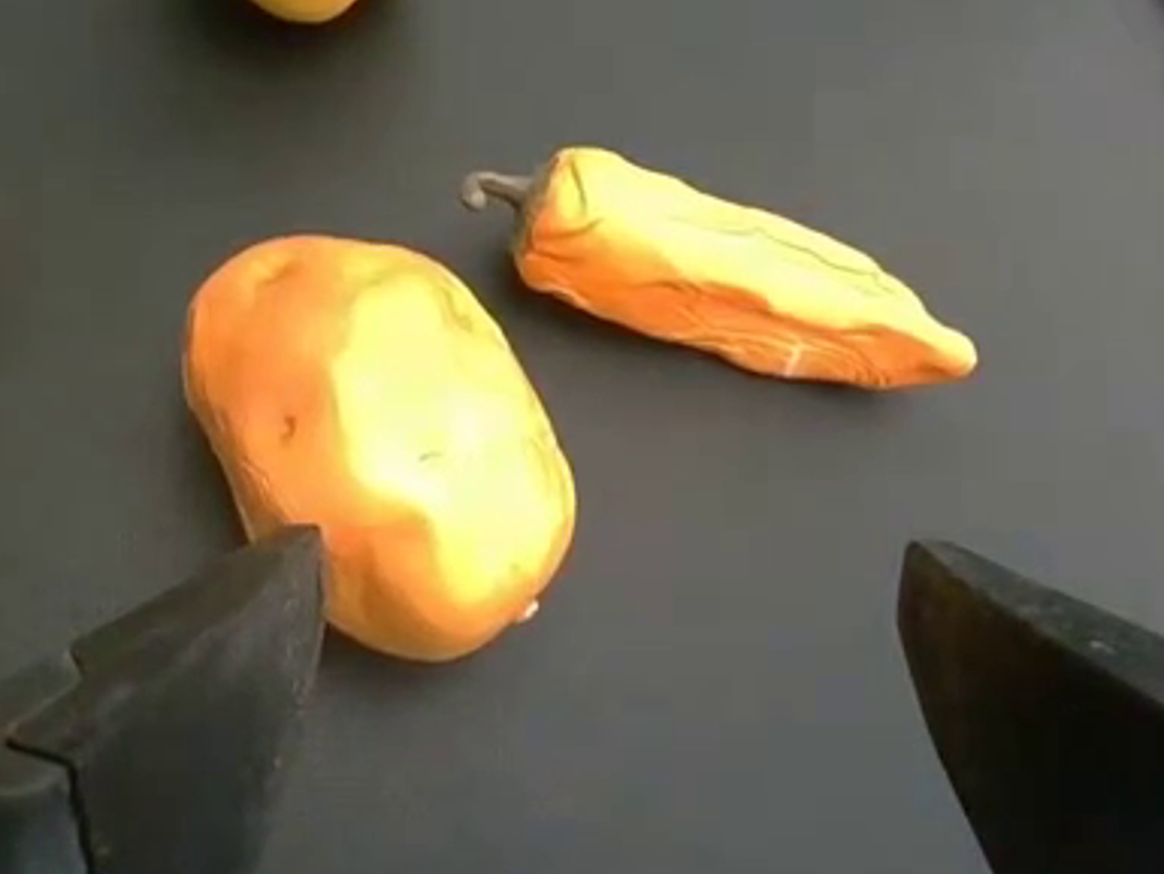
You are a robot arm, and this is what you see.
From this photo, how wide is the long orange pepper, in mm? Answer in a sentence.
The physical width of the long orange pepper comes out to 38 millimeters.
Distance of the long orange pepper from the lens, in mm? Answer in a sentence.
The depth of the long orange pepper is 241 millimeters.
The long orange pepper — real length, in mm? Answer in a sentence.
The true length of the long orange pepper, not its pixel size, is 139 millimeters.
